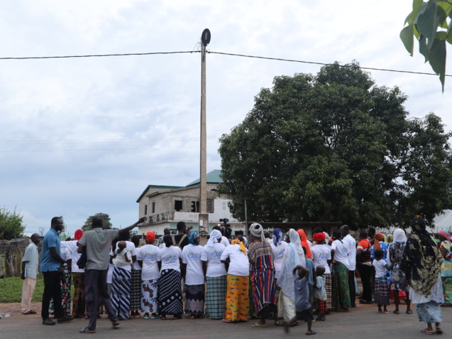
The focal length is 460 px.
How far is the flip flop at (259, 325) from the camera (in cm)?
821.9
